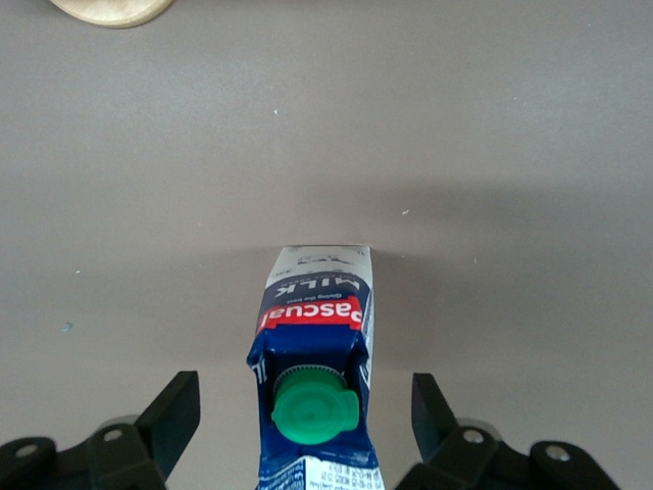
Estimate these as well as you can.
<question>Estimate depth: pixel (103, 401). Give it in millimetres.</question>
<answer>Around 387 mm.</answer>
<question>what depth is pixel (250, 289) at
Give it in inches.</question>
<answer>Around 14.0 in.</answer>
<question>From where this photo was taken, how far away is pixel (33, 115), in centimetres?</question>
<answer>Around 31.9 cm.</answer>
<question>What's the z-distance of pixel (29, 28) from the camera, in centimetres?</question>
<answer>Around 30.3 cm.</answer>
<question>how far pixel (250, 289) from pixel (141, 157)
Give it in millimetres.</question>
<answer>Around 144 mm.</answer>
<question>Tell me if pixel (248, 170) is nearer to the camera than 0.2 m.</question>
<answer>No.</answer>
